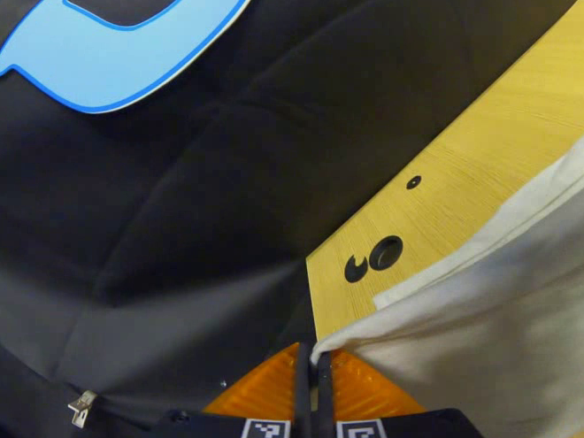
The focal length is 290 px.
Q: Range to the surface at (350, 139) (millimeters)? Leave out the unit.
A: 362
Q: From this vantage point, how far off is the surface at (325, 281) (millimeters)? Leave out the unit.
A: 432
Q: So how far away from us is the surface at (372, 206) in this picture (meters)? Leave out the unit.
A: 0.452
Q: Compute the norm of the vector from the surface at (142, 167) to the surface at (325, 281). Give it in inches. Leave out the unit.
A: 12.7
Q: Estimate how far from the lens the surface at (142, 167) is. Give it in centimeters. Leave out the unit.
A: 30.9
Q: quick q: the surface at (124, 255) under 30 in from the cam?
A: Yes
